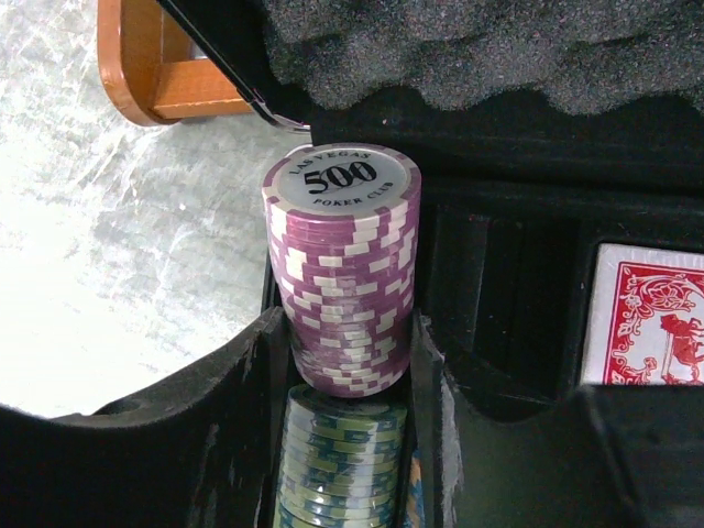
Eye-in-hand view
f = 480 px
Input: What's the additional depth of point x=541, y=327 compared with point x=627, y=389? Measure in inches. Round it. Answer in JSON.
Output: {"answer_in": 5}
Input: What's the additional depth of point x=451, y=257 compared with point x=294, y=336? Measure in inches. Round it. Answer in JSON.
Output: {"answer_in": 1}
Input: Give me the range from the camera to point x=492, y=327. Measure in inches. Round it. Answer in JSON.
Output: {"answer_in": 6}
Input: What distance is point x=285, y=59 from the camera at? Measure in inches. Round it. Answer in JSON.
Output: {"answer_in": 5}
Input: How far do you reckon point x=451, y=257 is from point x=492, y=327? Measure in inches. Round it. Answer in JSON.
Output: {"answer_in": 1}
Input: Estimate the camera's range to point x=370, y=152. Measure in inches. Round it. Answer in JSON.
Output: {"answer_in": 5}
